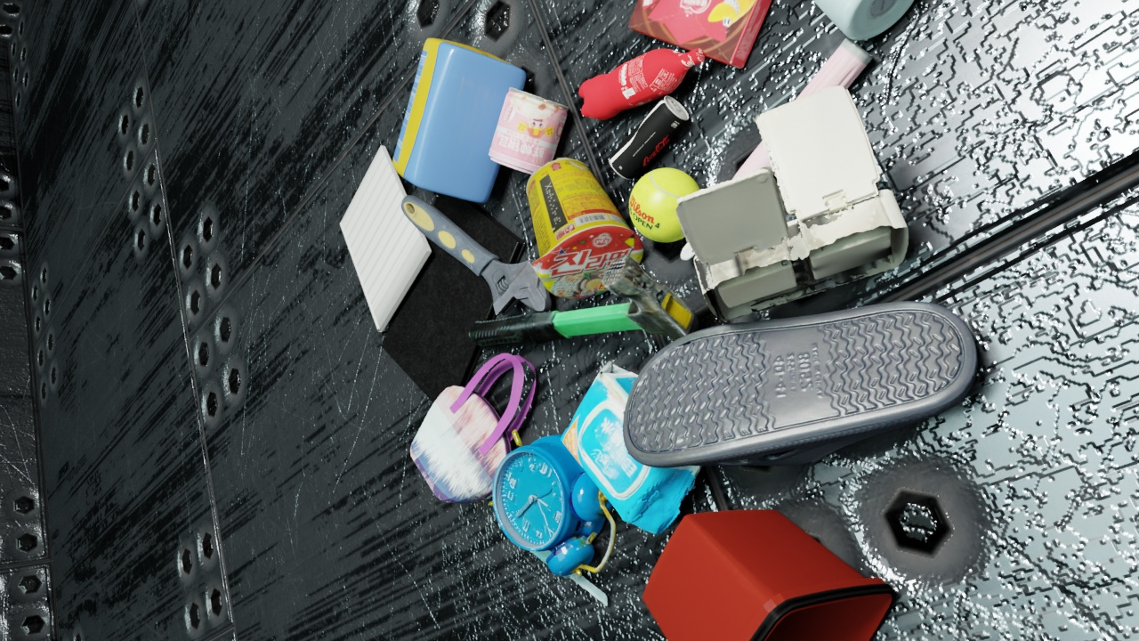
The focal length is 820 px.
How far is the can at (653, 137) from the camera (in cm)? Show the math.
Opposite edges: (680, 103), (617, 174)
Real size ≈ 8.9 cm
Size in pixels = √((680 - 617)² + (174 - 103)²) = 95 px
Depth = focal length · real size / size in pixels = 820 · 8.9 / 95 = 76.8 cm
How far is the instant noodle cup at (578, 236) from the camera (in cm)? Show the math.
Opposite edges: (527, 181), (606, 287)
Real size ≈ 12.8 cm
Size in pixels = √((606 - 527)² + (287 - 181)²) = 132 px
Depth = focal length · real size / size in pixels = 820 · 12.8 / 132 = 79.5 cm
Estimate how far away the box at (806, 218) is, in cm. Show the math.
Opposite edges: (685, 235), (882, 171)
Real size ≈ 14.5 cm
Size in pixels = √((882 - 685)² + (235 - 171)²) = 207 px
Depth = focal length · real size / size in pixels = 820 · 14.5 / 207 = 57.4 cm
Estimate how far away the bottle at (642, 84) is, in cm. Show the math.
Opposite edges: (580, 111), (704, 53)
Real size ≈ 12.7 cm
Size in pixels = √((704 - 580)² + (111 - 53)²) = 137 px
Depth = focal length · real size / size in pixels = 820 · 12.7 / 137 = 76.0 cm
